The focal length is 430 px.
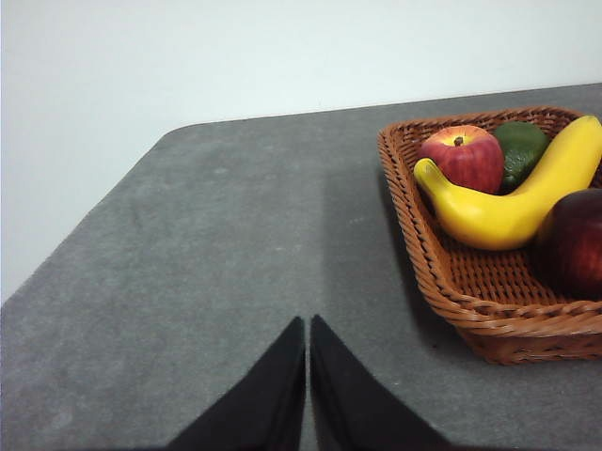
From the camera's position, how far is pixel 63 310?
34.0 centimetres

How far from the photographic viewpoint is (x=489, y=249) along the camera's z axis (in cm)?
31.3

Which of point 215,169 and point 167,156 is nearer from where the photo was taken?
point 215,169

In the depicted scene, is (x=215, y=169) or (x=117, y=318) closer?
(x=117, y=318)

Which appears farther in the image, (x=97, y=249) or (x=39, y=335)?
(x=97, y=249)

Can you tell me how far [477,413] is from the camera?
227mm

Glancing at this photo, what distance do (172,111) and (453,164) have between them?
0.53 m

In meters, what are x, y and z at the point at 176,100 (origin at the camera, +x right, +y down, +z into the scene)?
(-0.216, -0.207, 0.703)

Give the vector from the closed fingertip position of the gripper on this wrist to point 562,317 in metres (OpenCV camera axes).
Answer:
(0.117, 0.013, 0.076)

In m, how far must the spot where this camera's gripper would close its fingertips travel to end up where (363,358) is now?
0.16

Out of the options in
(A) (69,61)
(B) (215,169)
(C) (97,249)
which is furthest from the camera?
(A) (69,61)

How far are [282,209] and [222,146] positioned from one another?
0.24m

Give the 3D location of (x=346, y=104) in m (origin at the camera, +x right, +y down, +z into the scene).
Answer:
(0.064, -0.202, 0.709)

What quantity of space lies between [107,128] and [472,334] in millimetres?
689

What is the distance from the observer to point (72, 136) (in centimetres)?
73.3

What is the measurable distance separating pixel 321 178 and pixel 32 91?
52.5cm

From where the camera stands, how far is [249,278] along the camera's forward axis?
1.138 ft

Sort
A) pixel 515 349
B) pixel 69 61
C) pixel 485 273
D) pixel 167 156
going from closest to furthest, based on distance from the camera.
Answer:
pixel 515 349 → pixel 485 273 → pixel 167 156 → pixel 69 61

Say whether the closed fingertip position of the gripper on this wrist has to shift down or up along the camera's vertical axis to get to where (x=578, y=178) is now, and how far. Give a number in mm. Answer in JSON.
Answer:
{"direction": "up", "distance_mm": 65}

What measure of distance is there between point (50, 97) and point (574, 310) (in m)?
0.78

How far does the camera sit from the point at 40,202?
789 millimetres

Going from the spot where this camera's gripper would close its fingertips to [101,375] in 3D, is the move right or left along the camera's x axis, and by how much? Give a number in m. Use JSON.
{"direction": "left", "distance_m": 0.135}

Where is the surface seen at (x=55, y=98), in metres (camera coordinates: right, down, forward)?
(-0.411, -0.209, 0.699)

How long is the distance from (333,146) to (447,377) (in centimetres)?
39.0

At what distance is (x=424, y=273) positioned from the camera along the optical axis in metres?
0.23

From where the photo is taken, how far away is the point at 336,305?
30.9 cm

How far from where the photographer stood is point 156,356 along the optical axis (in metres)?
0.29
